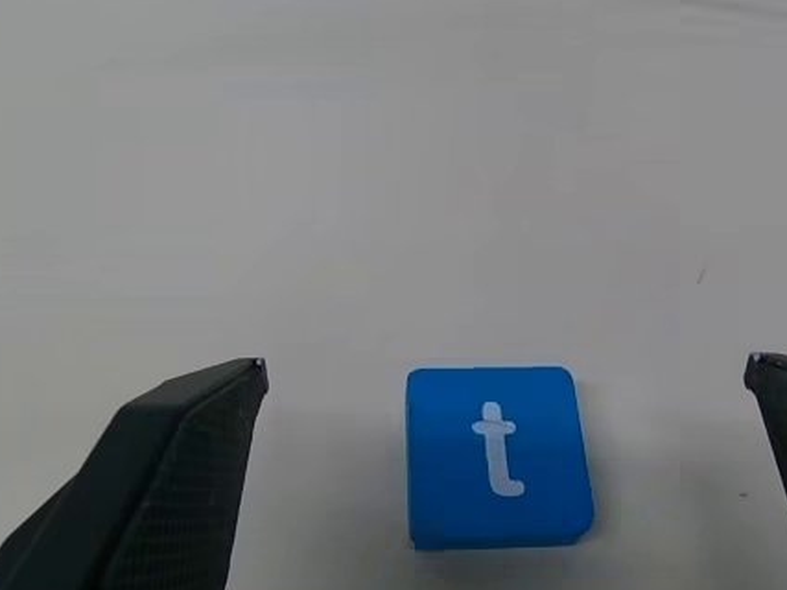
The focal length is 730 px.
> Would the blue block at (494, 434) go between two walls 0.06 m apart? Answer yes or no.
Yes
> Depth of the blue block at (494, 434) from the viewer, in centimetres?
13.4
